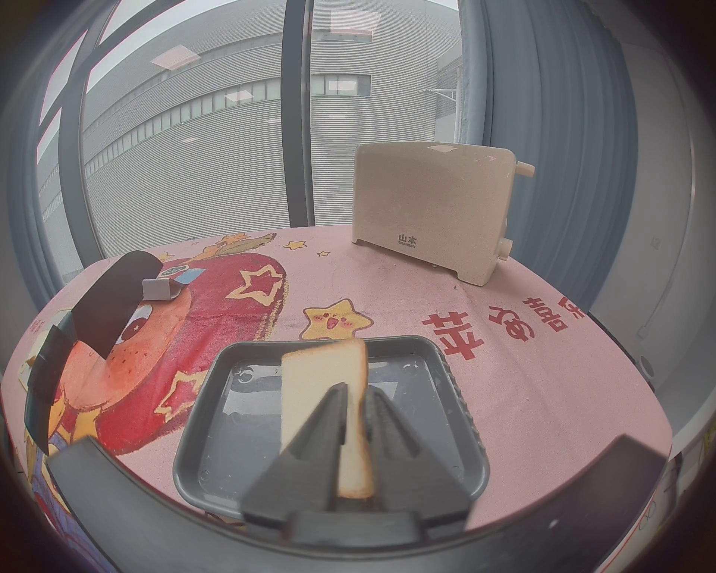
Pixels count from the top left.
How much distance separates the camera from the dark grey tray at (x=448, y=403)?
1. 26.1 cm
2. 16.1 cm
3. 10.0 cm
3.
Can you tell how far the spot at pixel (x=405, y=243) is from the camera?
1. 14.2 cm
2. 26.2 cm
2.
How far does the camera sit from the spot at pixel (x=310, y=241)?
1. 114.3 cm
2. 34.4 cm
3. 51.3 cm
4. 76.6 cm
2.
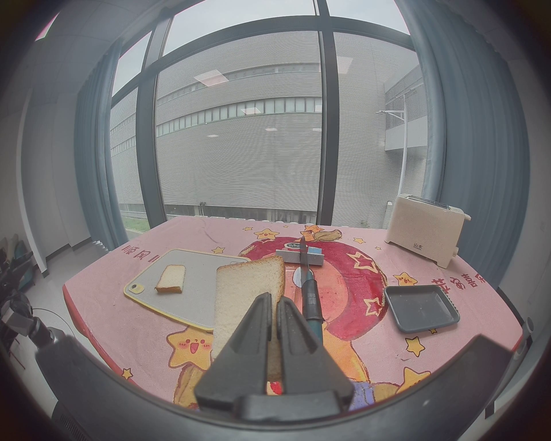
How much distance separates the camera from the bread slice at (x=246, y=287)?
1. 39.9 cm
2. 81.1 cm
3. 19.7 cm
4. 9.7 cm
4.
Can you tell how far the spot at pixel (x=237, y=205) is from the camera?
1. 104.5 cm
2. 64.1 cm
1.
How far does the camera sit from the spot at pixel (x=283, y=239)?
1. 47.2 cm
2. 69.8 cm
1.
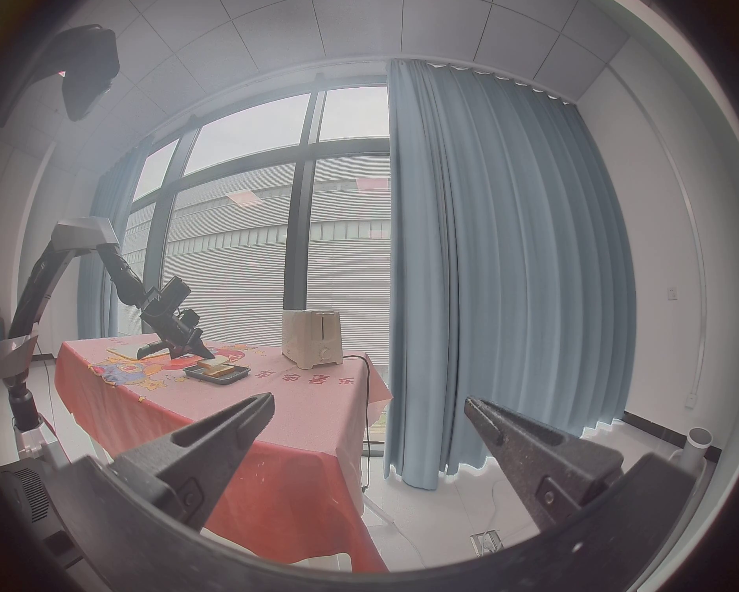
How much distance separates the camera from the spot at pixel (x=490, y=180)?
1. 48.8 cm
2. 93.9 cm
2.
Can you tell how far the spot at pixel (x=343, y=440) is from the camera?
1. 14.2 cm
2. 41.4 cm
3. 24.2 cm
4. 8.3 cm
3.
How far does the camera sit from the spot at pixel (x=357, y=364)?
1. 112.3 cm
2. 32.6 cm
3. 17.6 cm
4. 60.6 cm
4.
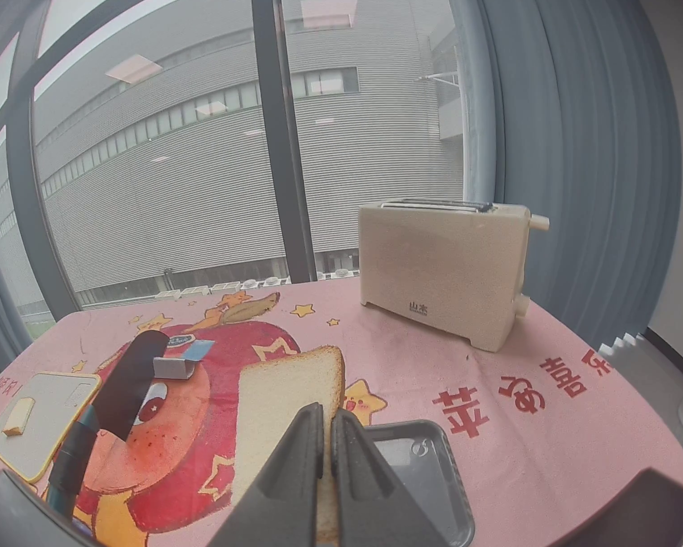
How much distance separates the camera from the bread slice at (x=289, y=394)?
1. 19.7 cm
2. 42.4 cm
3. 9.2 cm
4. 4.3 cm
3.
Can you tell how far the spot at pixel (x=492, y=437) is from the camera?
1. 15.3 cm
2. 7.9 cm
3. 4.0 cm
1.
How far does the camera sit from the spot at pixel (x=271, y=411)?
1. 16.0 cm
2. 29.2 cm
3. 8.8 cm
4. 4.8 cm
3.
